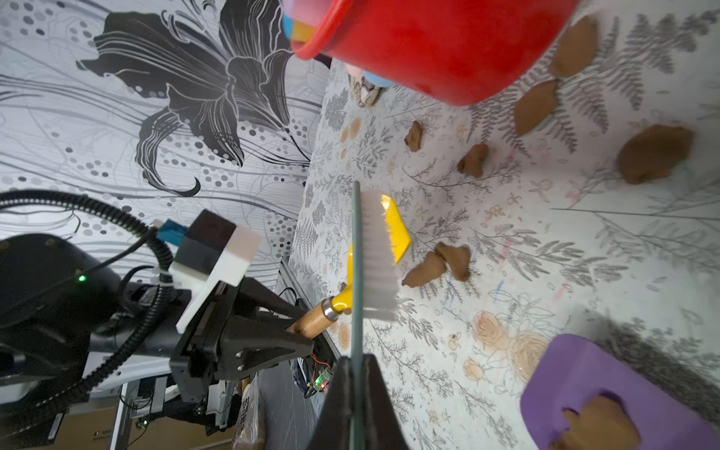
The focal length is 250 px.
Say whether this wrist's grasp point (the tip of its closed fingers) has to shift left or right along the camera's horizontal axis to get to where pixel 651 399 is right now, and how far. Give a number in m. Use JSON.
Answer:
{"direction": "right", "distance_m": 0.154}

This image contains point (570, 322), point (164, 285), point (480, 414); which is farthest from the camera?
point (480, 414)

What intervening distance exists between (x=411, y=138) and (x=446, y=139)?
2.14 inches

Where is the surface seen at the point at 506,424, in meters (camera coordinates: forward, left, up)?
(0.203, -0.121, -0.150)

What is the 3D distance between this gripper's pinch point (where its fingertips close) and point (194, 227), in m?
0.143

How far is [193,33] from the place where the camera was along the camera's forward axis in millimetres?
552

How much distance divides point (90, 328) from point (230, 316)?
89 mm

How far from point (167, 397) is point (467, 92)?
1.184 meters

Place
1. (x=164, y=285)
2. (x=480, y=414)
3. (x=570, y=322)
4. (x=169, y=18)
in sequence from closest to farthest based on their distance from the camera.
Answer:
(x=570, y=322)
(x=164, y=285)
(x=480, y=414)
(x=169, y=18)

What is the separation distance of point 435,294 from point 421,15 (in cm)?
23.2

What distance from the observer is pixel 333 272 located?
0.485 meters

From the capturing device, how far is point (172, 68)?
0.551m

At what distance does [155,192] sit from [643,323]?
31.37 inches

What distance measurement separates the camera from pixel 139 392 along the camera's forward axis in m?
0.780

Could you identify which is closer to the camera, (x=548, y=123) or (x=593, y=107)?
(x=593, y=107)

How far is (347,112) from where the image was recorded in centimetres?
53.0

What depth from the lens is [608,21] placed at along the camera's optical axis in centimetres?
18.1

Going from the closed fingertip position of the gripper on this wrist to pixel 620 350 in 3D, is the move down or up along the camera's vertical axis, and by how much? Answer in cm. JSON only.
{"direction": "down", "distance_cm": 2.2}

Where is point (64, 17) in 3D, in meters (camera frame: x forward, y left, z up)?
(0.462, 0.537, 0.356)

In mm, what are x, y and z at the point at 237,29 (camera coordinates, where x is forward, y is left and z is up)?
(588, 278, 426)

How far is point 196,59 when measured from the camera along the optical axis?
1.858 feet

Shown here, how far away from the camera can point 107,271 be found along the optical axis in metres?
0.192

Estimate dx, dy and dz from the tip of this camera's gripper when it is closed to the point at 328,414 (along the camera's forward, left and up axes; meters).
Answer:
(-0.028, 0.008, 0.004)

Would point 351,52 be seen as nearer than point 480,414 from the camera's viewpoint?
Yes

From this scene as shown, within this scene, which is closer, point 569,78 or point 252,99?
point 569,78

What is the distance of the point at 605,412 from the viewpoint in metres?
0.146
